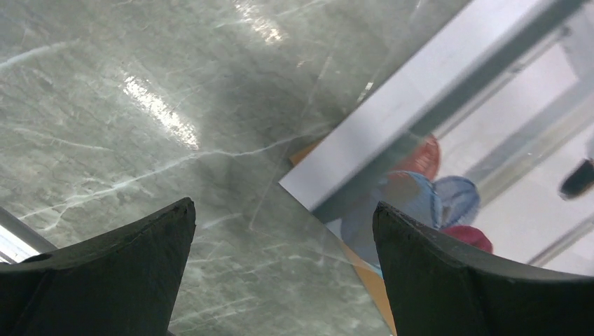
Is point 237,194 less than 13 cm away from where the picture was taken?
No
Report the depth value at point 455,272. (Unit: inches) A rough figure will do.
3
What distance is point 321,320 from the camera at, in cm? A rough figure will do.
23
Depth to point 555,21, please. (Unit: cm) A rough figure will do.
17
